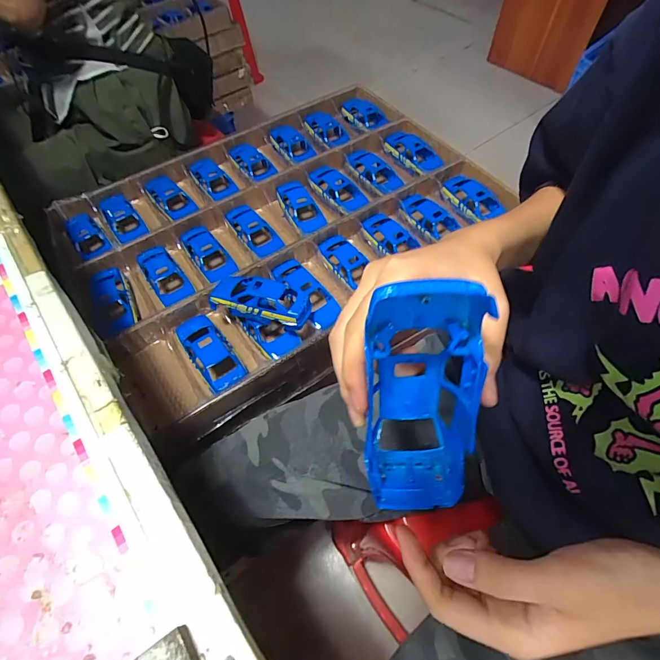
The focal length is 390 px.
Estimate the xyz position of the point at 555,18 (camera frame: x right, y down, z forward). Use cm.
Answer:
(99.2, -136.6, 170.4)

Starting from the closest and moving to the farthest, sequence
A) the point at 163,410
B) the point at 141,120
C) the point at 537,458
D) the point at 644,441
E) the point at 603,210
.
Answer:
the point at 603,210
the point at 644,441
the point at 537,458
the point at 163,410
the point at 141,120

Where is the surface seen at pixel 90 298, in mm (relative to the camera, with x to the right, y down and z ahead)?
(-335, -44, 543)

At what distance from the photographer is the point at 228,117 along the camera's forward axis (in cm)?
117.5

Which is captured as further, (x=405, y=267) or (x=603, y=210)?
(x=603, y=210)

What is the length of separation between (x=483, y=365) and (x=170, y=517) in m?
0.182

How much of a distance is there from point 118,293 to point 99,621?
0.448 m

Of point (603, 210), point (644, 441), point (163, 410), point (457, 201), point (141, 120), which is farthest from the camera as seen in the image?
point (141, 120)

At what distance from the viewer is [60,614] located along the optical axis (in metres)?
0.186

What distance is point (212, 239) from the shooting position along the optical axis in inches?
23.21

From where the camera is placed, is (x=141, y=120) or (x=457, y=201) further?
(x=141, y=120)

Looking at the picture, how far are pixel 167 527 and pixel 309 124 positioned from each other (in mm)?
742

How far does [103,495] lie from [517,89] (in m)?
2.036

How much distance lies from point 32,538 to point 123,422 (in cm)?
7.0

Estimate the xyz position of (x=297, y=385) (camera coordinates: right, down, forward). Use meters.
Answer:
(-0.046, 0.078, 0.548)

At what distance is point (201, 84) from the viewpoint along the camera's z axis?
838 millimetres

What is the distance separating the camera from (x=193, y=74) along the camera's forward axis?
2.580ft

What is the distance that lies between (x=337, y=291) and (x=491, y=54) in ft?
6.485

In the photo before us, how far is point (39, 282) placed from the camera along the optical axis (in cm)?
29.7

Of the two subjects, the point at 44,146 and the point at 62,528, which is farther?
the point at 44,146

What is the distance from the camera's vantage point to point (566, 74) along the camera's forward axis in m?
1.701

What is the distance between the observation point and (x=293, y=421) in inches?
17.18

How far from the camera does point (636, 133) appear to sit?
220 mm
